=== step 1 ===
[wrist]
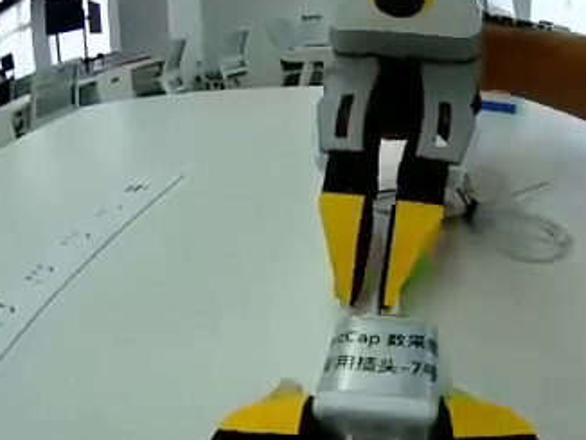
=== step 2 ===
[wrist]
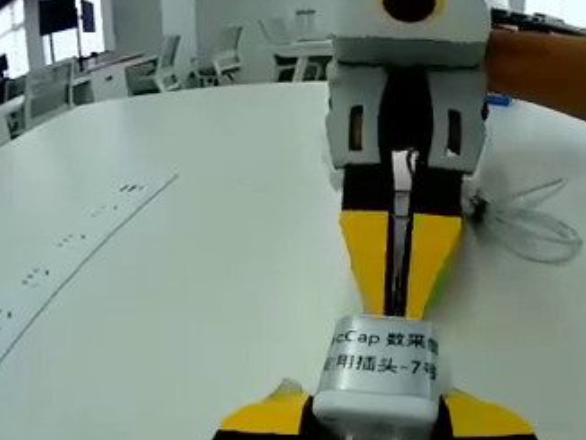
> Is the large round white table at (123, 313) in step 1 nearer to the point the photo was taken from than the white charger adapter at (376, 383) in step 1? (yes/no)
No.
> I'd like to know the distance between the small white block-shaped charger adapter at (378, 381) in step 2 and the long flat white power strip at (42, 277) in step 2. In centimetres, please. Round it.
The 3D distance between the small white block-shaped charger adapter at (378, 381) in step 2 and the long flat white power strip at (42, 277) in step 2 comes to 25 cm.
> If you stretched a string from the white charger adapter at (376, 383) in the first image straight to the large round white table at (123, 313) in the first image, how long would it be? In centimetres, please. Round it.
In the real scene, the white charger adapter at (376, 383) in the first image and the large round white table at (123, 313) in the first image are separated by 15 cm, point to point.
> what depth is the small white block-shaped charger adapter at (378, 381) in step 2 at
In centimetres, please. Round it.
The camera sees the small white block-shaped charger adapter at (378, 381) in step 2 at a depth of 9 cm.
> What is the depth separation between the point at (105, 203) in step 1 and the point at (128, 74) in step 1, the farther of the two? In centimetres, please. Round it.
With the point at (105, 203) in step 1 set to zero depth, the point at (128, 74) in step 1 sits at 238 cm.
